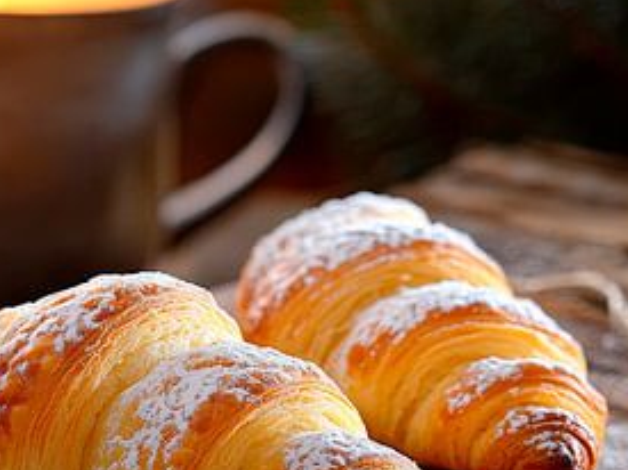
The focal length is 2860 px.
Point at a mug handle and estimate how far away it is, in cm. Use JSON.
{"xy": [266, 135], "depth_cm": 78.9}
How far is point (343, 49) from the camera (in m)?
0.90
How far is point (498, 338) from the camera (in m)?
0.59
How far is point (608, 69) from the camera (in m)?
0.88
